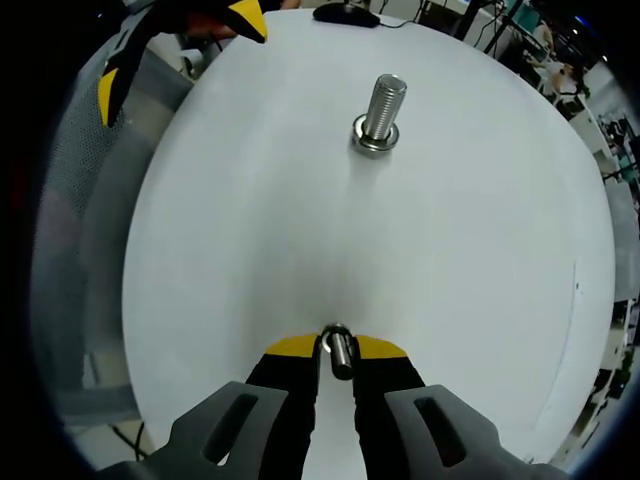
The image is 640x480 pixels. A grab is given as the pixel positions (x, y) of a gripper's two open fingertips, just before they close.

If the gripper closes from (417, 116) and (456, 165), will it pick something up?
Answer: No

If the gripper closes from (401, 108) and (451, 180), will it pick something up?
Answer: No

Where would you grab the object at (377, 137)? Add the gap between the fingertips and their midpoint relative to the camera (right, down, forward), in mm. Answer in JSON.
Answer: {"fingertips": [[352, 106], [410, 126]], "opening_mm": 41, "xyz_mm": [37, -86, 120]}

